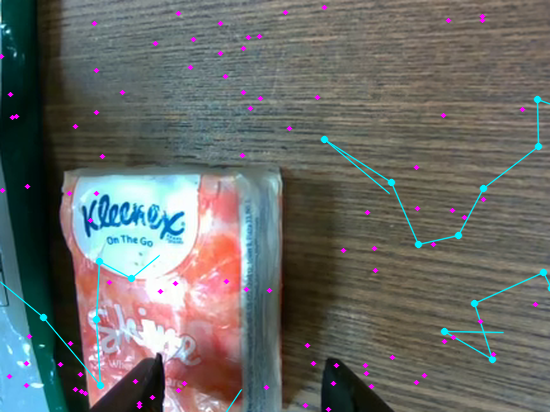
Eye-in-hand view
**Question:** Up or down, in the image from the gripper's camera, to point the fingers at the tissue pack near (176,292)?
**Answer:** Up.

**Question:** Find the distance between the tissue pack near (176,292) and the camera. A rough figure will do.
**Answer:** 4 inches.

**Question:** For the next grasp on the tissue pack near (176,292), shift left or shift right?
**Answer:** Left.

